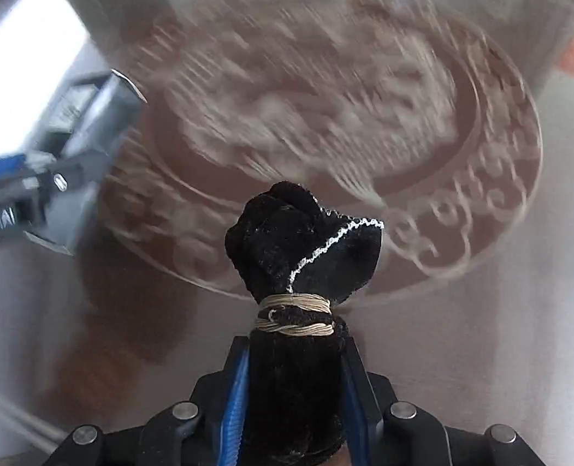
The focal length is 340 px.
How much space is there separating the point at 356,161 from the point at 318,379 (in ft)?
0.436

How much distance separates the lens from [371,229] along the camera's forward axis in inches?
4.92

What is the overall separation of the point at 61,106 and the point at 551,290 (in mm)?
306

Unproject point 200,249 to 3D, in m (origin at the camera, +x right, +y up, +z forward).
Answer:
(-0.048, -0.009, 0.183)

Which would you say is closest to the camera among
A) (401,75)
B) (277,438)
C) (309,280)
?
(277,438)

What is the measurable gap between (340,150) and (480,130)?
0.328 feet

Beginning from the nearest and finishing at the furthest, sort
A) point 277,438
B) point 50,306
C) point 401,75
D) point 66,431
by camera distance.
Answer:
point 277,438, point 66,431, point 50,306, point 401,75

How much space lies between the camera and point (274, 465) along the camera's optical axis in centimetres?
8.9

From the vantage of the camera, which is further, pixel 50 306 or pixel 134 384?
pixel 50 306

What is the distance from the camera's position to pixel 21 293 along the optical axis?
0.619 ft

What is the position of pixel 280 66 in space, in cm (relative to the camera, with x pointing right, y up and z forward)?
(-0.5, 12.4, 22.8)

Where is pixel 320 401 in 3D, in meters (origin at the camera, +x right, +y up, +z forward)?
(0.010, -0.052, 0.095)

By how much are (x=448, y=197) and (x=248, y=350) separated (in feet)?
0.466

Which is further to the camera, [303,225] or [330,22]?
[330,22]

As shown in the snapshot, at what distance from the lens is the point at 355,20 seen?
0.800 feet

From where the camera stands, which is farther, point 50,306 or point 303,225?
point 50,306

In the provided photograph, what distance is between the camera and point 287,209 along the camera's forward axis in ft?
0.415

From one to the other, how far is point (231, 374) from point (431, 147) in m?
0.174

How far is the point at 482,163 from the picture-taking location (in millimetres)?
185

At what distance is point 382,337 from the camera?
0.156 m

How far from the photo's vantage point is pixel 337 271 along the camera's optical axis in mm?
121

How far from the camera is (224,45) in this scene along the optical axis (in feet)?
0.807

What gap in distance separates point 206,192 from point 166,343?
0.090m
